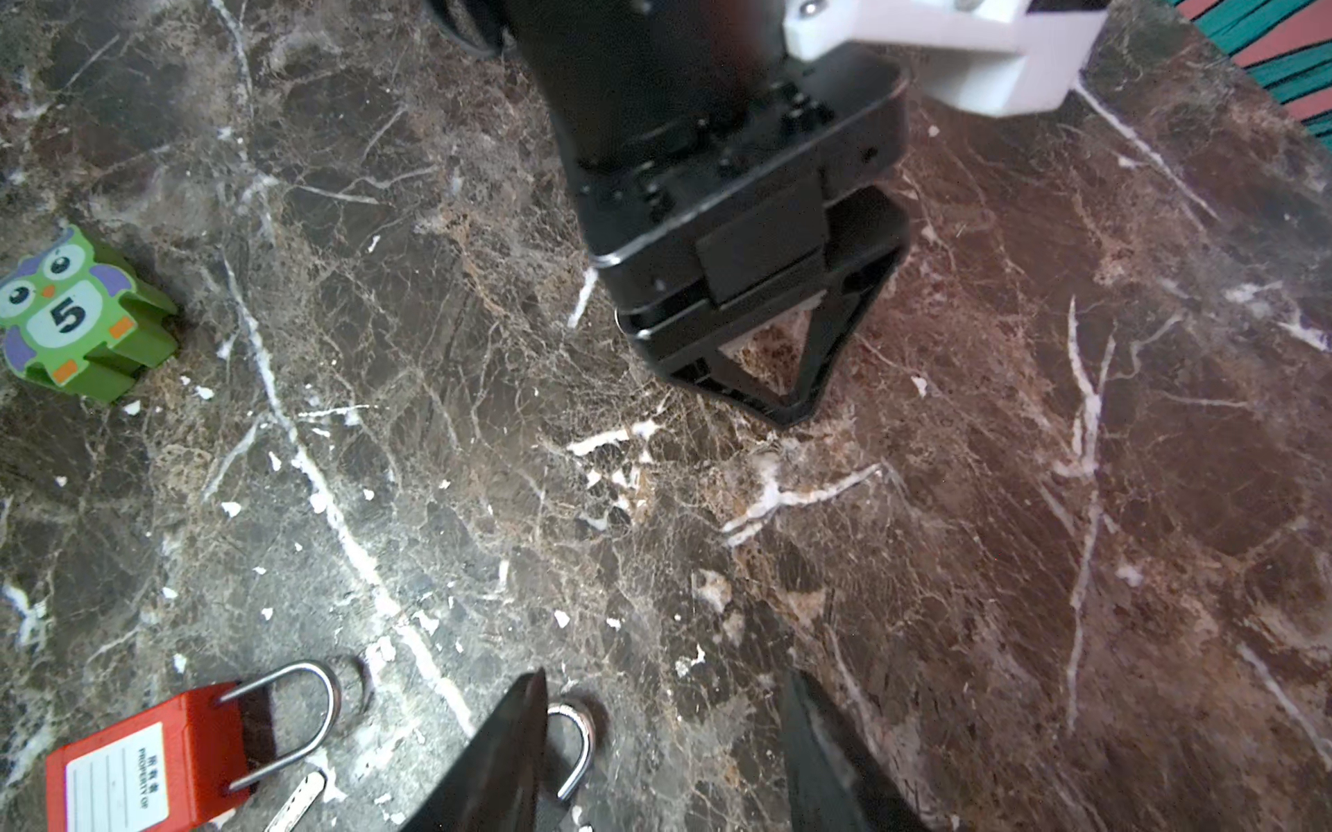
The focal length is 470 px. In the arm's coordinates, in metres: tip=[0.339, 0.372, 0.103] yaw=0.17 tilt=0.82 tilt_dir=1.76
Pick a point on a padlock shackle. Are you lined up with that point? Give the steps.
Padlock shackle: at (590, 746)
Spot straight below the gripper: (658, 656)
Offset right in the picture ~ -0.024 m
Offset up in the picture ~ -0.026 m
Picture right, in the arm's axes = (cos(yaw), sin(yaw)) = (cos(0.17), sin(0.17)) = (0.986, 0.169)
Picture up, in the arm's axes = (-sin(yaw), cos(yaw)) = (-0.169, 0.986)
Move = offset right * picture right + offset up * picture up = -0.024 * (0.986, 0.169) + (-0.026) * (-0.169, 0.986) = (-0.019, -0.030) m
Target = tip + move = (0.339, 0.372) + (-0.019, -0.030) = (0.320, 0.342) m
Length of the move = sqrt((-0.019)**2 + (-0.030)**2) = 0.036 m
Lined up (within 0.02 m)? 0.036 >= 0.02, so no
